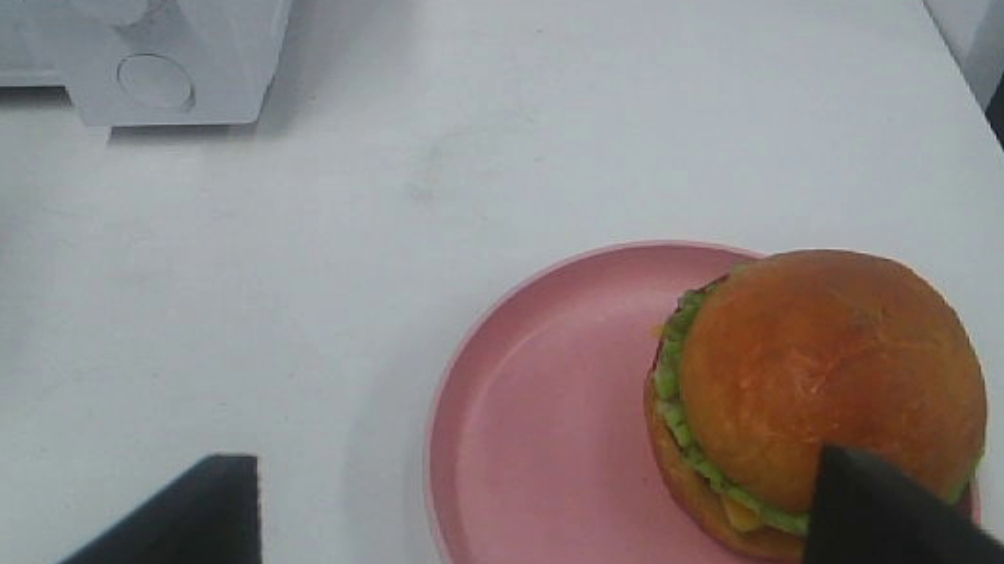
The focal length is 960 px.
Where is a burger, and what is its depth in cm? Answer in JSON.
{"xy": [818, 390], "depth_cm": 30.8}
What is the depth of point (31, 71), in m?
0.482
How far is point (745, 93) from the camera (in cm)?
55.4
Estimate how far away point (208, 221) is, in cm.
48.7
